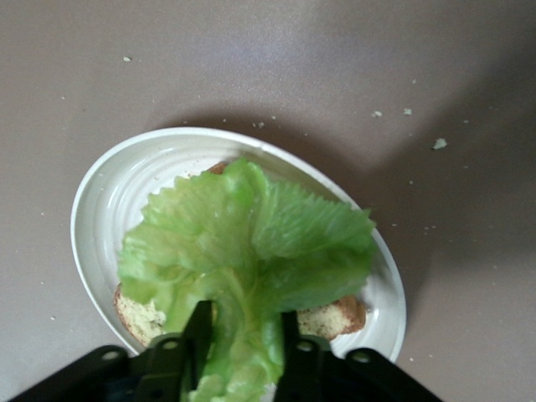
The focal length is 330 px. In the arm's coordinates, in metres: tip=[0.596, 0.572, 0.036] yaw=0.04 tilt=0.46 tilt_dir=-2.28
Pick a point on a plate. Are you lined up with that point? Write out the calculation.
Plate: pixel (142, 165)
Going straight down, the gripper lands at: (248, 320)
Gap right in the picture ≈ -0.064 m
Gap up in the picture ≈ 0.070 m
Picture right, in the arm's axes = (cos(yaw), sin(yaw)) = (cos(0.04), sin(0.04)) = (0.999, 0.040)
Picture up, in the arm's axes = (-sin(yaw), cos(yaw)) = (-0.040, 0.999)
Move = gap right × picture right + gap up × picture up = -0.064 × (0.999, 0.040) + 0.070 × (-0.040, 0.999) = (-0.067, 0.067) m
Target = tip + move = (0.596, 0.572) + (-0.067, 0.067) = (0.529, 0.639) m
Distance to move = √((-0.067)² + 0.067²) = 0.095 m
Lined up (within 0.02 m)? 0.095 ≥ 0.02, so no
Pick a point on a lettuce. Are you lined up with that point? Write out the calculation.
Lettuce: pixel (239, 239)
Going straight down, the gripper lands at: (248, 320)
Gap right in the picture ≈ 0.001 m
Gap up in the picture ≈ 0.052 m
Picture right, in the arm's axes = (cos(yaw), sin(yaw)) = (cos(0.04), sin(0.04)) = (0.999, 0.040)
Picture up, in the arm's axes = (-sin(yaw), cos(yaw)) = (-0.040, 0.999)
Move = gap right × picture right + gap up × picture up = 0.001 × (0.999, 0.040) + 0.052 × (-0.040, 0.999) = (-0.001, 0.052) m
Target = tip + move = (0.596, 0.572) + (-0.001, 0.052) = (0.595, 0.624) m
Distance to move = √((-0.001)² + 0.052²) = 0.052 m
Lined up (within 0.02 m)? 0.052 ≥ 0.02, so no
